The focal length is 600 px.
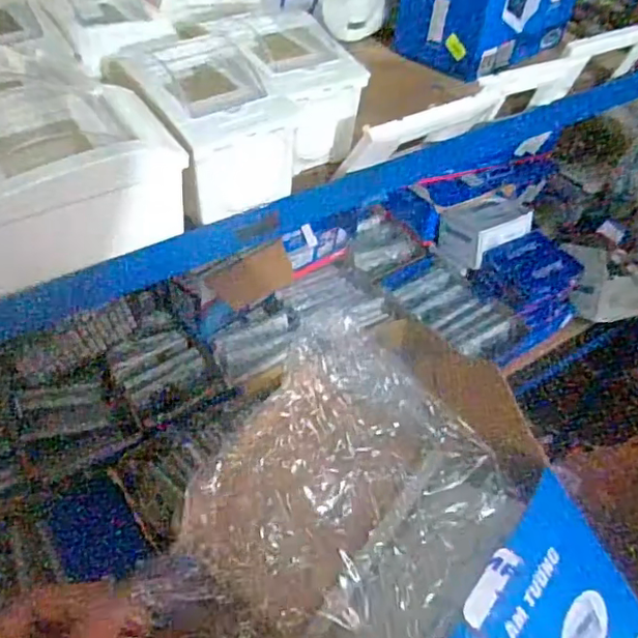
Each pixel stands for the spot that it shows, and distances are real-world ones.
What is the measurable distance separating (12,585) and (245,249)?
1.660 feet

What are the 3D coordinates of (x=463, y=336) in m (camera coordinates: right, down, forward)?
(0.221, 0.026, 0.948)

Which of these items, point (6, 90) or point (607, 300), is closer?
point (6, 90)

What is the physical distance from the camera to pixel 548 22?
582 mm

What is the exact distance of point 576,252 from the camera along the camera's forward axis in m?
1.05

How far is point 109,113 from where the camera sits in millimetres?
317

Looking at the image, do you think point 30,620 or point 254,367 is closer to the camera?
point 30,620

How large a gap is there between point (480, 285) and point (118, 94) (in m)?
0.79

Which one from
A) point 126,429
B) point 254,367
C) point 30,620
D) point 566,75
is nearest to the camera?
point 566,75

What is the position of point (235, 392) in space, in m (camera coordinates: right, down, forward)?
(-0.123, 0.106, 0.877)

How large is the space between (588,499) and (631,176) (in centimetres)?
68.2

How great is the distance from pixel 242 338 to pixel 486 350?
0.37 meters

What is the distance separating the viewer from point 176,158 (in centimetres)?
31.2

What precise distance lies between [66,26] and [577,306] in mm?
934

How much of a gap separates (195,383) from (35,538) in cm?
28.3

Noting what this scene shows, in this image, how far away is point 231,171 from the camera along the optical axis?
33.9 cm

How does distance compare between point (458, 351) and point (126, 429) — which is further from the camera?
point (458, 351)

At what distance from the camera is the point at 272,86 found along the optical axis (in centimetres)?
35.9

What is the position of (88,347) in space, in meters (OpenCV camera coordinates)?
(-0.329, 0.040, 0.841)

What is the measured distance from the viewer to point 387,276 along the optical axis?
1052 millimetres

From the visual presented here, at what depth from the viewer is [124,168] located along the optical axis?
11.63 inches

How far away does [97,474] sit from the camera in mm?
737

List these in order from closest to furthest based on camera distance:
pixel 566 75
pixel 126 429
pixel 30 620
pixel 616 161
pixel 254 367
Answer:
1. pixel 566 75
2. pixel 30 620
3. pixel 126 429
4. pixel 254 367
5. pixel 616 161
